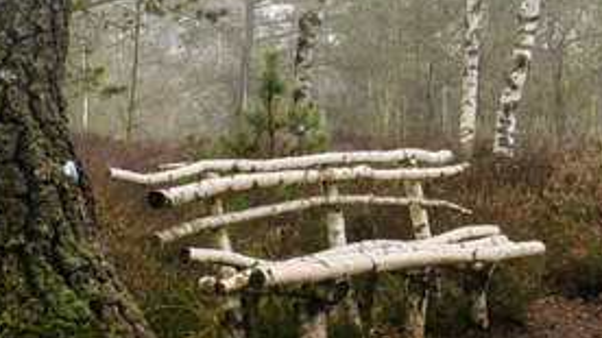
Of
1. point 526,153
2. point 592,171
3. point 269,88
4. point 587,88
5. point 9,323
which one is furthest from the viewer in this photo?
point 587,88

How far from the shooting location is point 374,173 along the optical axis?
4.31 m

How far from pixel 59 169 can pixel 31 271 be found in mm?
467

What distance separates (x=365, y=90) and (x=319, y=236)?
50.9ft

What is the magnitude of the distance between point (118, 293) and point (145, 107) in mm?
23231

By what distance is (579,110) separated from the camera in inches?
658

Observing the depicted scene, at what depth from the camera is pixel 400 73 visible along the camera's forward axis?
17700 millimetres

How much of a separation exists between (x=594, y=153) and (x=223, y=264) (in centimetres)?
662

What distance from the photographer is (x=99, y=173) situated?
8.37 metres

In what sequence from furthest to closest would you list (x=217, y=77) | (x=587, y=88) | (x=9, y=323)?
1. (x=217, y=77)
2. (x=587, y=88)
3. (x=9, y=323)

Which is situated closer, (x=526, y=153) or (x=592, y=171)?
(x=592, y=171)

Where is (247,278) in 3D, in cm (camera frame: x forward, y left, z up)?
(315, 22, -49)

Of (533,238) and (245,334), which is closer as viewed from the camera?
(245,334)

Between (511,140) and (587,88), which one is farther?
(587,88)

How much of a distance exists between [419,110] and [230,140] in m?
12.4

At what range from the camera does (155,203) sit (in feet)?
10.9

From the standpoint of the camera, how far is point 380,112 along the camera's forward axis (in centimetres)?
1765

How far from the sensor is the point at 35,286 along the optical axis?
10.4 ft

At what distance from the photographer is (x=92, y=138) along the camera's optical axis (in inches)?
484

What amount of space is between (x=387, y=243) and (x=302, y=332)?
3.24ft

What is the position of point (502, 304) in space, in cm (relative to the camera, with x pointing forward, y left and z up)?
(471, -142, -95)

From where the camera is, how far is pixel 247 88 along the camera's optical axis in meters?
24.6

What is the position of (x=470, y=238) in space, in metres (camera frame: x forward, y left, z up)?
(5.01, -1.26, -0.52)
